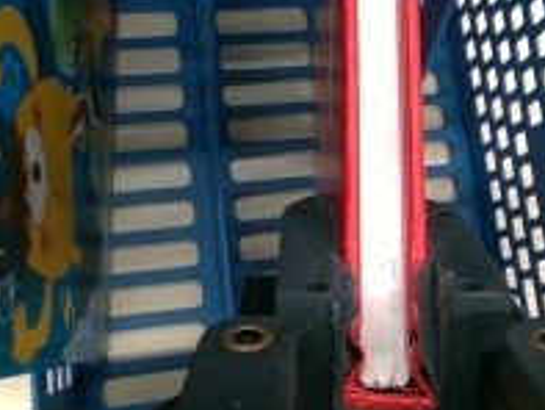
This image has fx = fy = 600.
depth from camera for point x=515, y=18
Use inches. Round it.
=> It's about 13 inches away.
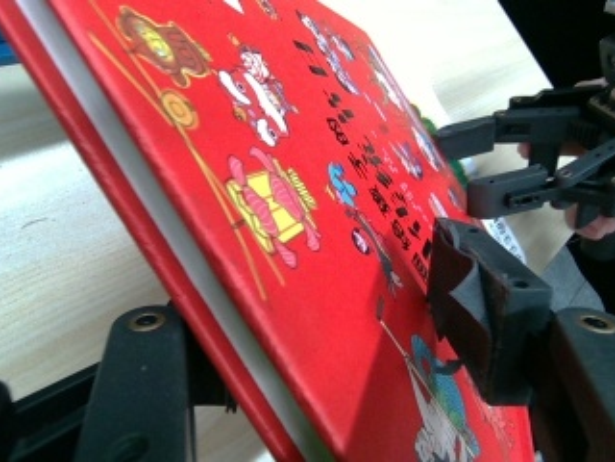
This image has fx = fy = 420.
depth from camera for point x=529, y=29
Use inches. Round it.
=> It's about 38 inches away.
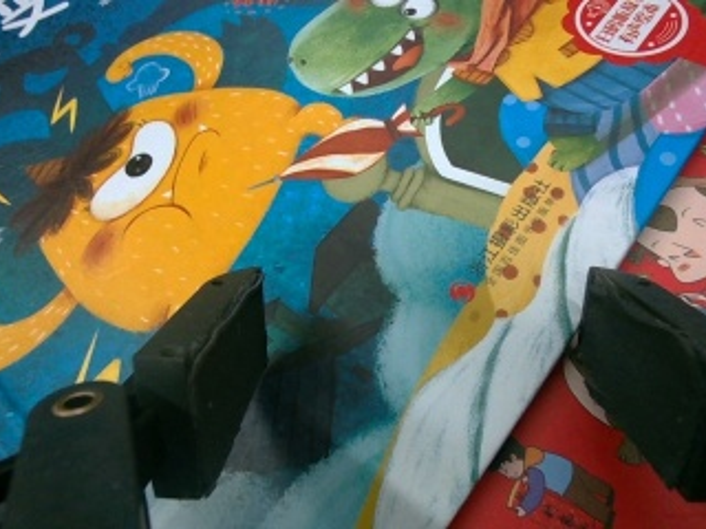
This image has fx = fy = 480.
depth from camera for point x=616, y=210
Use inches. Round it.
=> It's about 4 inches away.
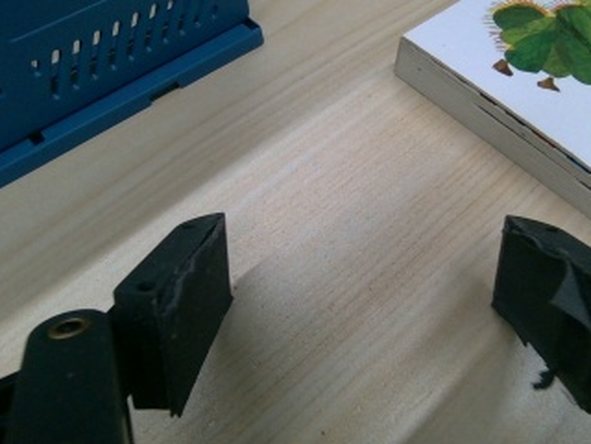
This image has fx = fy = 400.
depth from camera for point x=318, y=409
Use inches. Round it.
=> It's about 4 inches away.
